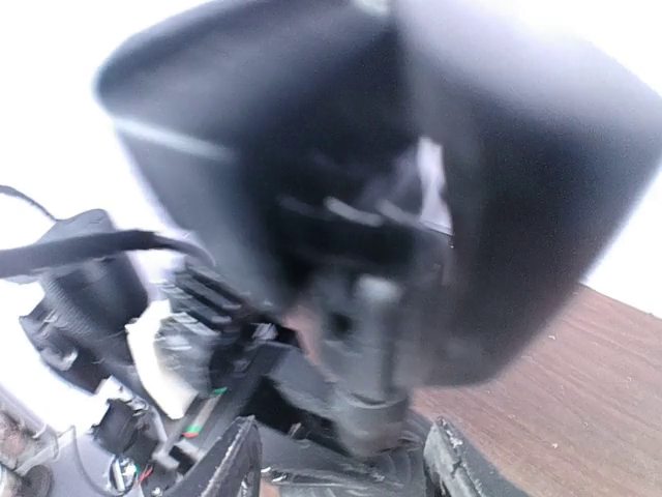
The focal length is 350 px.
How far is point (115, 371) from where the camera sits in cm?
17.4

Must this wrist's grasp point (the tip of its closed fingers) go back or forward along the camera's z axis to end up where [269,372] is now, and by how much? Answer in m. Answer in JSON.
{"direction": "forward", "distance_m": 0.060}

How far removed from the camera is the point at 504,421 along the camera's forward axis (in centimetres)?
39.0

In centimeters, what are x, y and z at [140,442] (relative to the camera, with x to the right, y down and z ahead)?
(-31.7, 31.6, 44.4)

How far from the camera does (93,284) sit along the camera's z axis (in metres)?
0.14

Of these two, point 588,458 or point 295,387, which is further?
point 588,458

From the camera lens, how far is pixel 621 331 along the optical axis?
0.41m

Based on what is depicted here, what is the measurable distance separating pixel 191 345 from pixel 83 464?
721mm

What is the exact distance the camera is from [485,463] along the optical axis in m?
0.06

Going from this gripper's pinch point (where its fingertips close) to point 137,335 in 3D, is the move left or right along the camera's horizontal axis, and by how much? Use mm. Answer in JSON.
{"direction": "left", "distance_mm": 68}

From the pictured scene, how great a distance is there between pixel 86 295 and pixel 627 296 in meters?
0.71

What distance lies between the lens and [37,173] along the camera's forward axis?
0.43 m

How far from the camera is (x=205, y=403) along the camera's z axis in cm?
14.1

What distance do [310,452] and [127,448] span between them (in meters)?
0.48

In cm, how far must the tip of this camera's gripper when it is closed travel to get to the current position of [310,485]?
8.0

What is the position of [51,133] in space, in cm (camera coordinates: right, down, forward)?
(-46.9, -18.6, 42.4)

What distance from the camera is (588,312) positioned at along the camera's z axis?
1.545 feet

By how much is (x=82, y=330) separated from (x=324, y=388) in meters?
0.13

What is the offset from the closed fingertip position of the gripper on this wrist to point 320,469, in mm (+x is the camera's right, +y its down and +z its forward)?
(-8, 39, 35)

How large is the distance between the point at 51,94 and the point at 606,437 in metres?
0.95

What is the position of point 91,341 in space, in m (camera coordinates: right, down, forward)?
(-0.129, 0.050, 0.149)

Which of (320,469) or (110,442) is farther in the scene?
(110,442)

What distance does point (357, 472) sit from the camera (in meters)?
0.13

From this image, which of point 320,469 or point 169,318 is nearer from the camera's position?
point 169,318

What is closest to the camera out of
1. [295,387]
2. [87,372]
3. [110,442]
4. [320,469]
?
[320,469]

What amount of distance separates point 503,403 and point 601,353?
177 millimetres

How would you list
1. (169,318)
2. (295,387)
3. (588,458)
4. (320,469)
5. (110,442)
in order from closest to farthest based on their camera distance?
(169,318), (320,469), (295,387), (588,458), (110,442)
